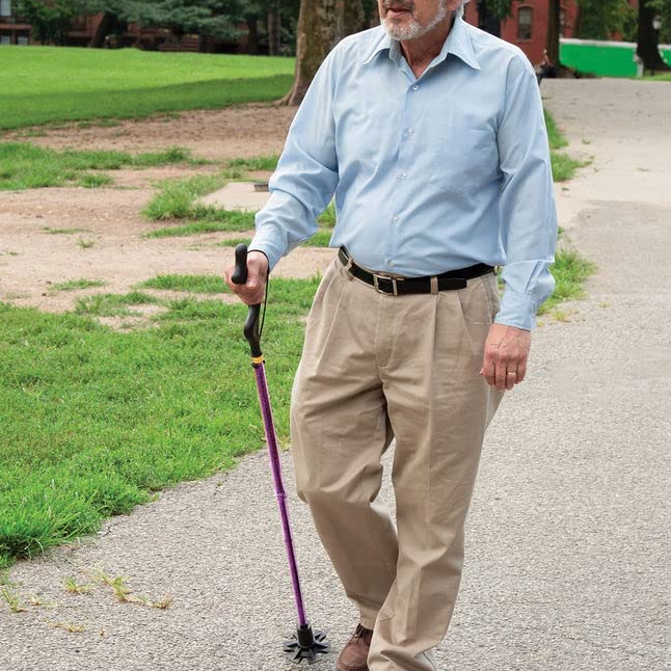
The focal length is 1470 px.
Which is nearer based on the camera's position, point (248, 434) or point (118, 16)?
point (248, 434)

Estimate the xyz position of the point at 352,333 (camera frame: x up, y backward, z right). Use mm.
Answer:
(4, -3841, 45)

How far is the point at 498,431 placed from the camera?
6840 millimetres

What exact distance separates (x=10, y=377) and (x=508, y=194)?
4.31 meters

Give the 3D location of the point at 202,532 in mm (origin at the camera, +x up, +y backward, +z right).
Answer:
(-705, -5320, -478)

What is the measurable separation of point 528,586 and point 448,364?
1369 mm

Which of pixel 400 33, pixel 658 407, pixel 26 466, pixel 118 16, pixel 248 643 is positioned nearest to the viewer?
pixel 400 33

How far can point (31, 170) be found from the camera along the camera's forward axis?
17.7 m

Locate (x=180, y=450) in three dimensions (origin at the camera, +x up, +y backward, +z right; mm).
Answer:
(-480, -6204, -649)

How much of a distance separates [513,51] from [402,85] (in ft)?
0.98

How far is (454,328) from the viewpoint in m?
3.74

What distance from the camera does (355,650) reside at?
410cm

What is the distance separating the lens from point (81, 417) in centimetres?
675

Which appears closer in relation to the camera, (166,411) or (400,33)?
(400,33)

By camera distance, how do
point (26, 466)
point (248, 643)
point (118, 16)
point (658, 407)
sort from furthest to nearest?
point (118, 16) > point (658, 407) > point (26, 466) > point (248, 643)

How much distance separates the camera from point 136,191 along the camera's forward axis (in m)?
15.8

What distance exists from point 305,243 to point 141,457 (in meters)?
6.32

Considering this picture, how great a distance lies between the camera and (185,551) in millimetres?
5118

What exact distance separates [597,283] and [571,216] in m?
3.42

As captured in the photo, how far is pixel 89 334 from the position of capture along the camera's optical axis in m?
8.49

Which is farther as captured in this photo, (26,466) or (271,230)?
(26,466)

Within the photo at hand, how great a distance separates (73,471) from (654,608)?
7.84 feet

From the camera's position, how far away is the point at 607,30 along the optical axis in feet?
228
